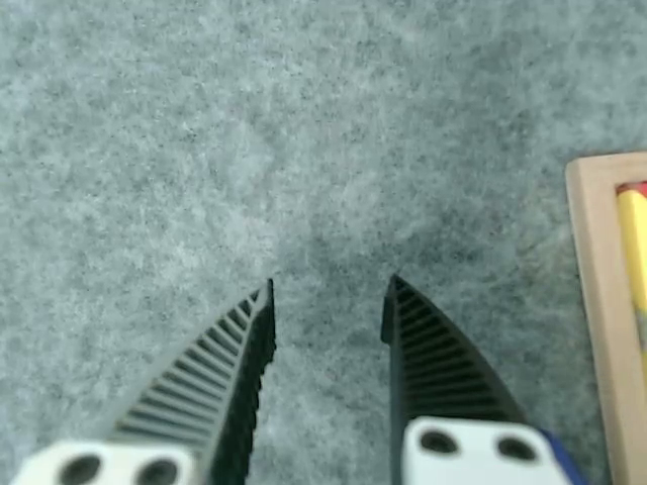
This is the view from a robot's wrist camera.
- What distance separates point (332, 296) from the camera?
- Its depth is about 15.4 centimetres.
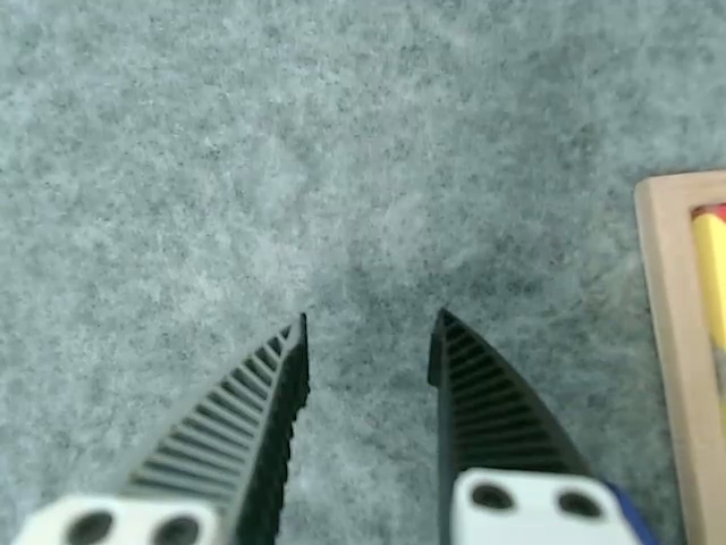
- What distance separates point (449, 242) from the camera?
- Its depth is about 15.5 centimetres.
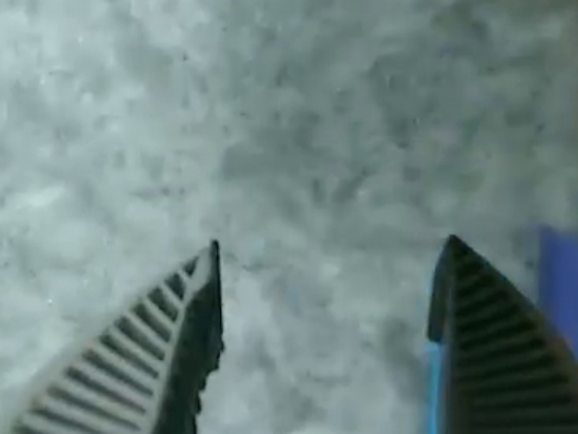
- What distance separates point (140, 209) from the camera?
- Its depth is about 14.9 centimetres.
